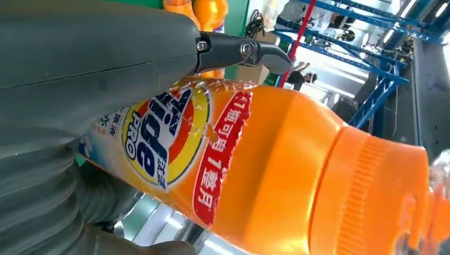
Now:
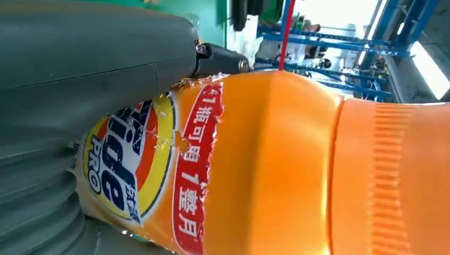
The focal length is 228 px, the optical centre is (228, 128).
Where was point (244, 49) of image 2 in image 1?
[267, 9]
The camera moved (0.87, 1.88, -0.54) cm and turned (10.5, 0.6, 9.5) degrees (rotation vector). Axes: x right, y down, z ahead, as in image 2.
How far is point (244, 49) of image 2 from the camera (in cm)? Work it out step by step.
In image 1: (267, 9)
Lens distortion: small
With the camera's turn undone = (267, 9) rotated by (-10.5, -0.6, -9.5) degrees = (246, 54)
Shift in y = 54 − 49 = 5 px, too small to triangulate
Estimated depth ≈ 107.0 cm
